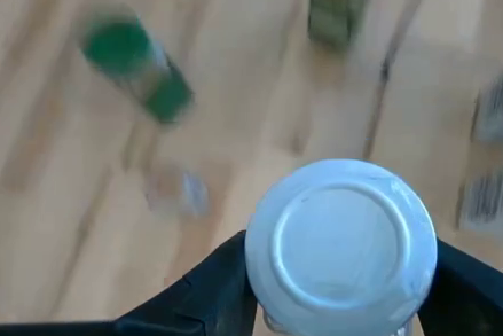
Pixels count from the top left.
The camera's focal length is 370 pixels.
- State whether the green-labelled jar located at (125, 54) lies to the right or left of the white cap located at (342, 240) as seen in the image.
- Left.
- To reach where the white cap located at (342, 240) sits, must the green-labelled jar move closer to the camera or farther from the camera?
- Closer.
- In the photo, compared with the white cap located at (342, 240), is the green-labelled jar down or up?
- Up.
